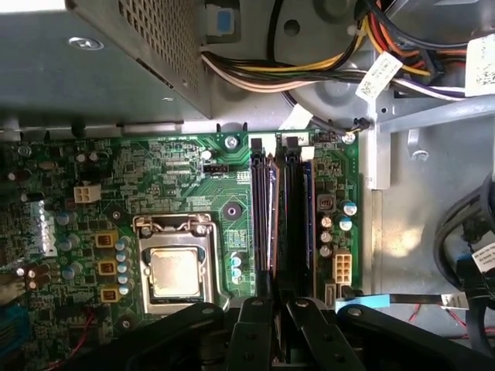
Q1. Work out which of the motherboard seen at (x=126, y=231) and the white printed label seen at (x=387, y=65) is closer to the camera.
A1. the white printed label

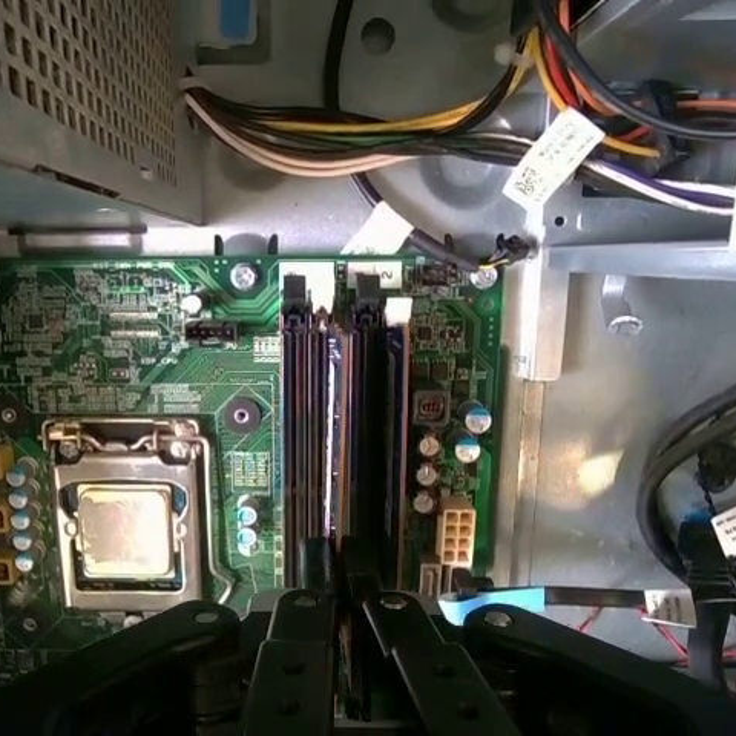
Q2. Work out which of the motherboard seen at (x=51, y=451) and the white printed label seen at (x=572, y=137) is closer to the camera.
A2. the white printed label

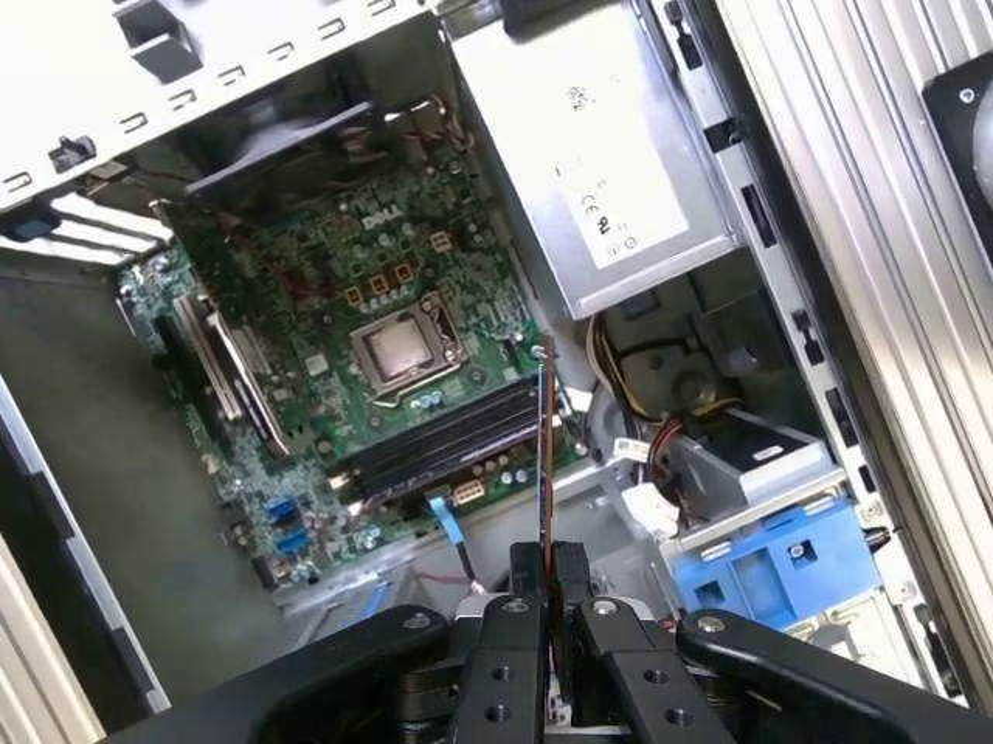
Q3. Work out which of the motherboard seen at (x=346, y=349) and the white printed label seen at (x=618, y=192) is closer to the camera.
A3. the white printed label

